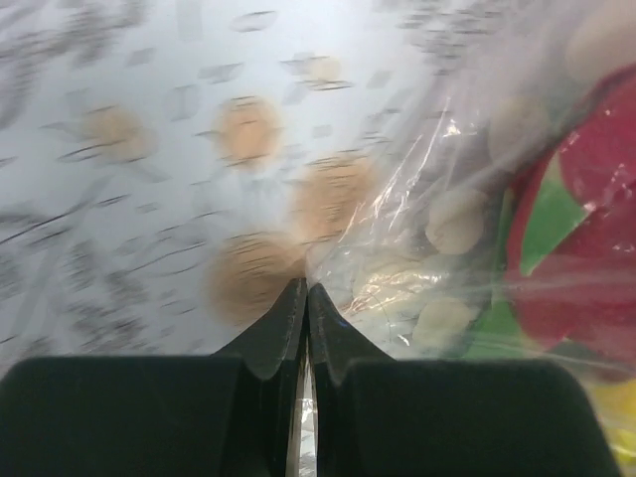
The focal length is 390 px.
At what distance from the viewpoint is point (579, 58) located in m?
0.142

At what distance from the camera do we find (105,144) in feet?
0.366

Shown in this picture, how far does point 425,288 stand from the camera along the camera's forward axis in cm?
16.2

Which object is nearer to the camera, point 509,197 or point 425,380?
point 425,380

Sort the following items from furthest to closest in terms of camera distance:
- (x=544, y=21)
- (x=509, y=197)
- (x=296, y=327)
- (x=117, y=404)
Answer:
(x=509, y=197)
(x=544, y=21)
(x=296, y=327)
(x=117, y=404)

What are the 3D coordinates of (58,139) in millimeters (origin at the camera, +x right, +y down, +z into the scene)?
(-71, -29, 108)

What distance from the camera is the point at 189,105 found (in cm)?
11.3

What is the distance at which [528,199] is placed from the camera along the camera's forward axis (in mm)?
148

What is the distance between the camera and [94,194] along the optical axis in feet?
0.383

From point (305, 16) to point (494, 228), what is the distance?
10.6 centimetres

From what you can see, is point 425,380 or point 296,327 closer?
point 425,380

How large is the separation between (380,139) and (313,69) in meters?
0.033

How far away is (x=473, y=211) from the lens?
0.151 m

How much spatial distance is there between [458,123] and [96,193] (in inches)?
4.85

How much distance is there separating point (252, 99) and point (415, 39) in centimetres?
5.6

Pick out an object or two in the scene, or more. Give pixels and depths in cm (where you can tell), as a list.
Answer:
- pink-red fruit [596, 248]
- bag [447, 219]: 15.1 cm

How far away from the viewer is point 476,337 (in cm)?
17.3

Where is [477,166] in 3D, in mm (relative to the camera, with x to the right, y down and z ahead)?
(63, -29, 147)
